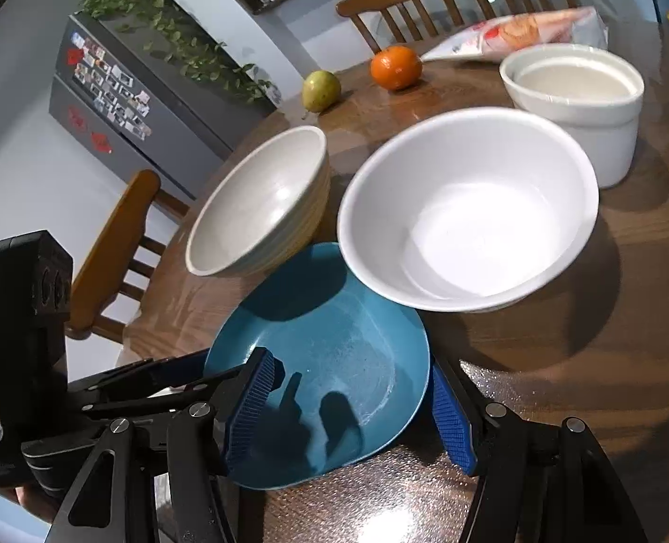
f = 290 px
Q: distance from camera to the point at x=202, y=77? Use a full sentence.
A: The scene depth at the point at x=202, y=77 is 0.942 meters.
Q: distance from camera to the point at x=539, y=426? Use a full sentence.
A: The scene depth at the point at x=539, y=426 is 0.063 meters.
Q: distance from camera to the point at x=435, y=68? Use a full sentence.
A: The scene depth at the point at x=435, y=68 is 0.280 meters.
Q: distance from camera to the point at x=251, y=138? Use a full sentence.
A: The scene depth at the point at x=251, y=138 is 0.528 meters.
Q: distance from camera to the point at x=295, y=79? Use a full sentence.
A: The scene depth at the point at x=295, y=79 is 1.114 meters.
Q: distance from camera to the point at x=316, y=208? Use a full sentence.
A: The scene depth at the point at x=316, y=208 is 0.174 meters.
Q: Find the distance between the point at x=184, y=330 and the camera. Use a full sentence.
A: Measured from the camera, the point at x=184, y=330 is 0.272 meters away.
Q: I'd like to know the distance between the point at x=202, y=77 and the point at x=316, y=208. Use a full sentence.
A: The straight-line distance between the point at x=202, y=77 and the point at x=316, y=208 is 1.223 meters.
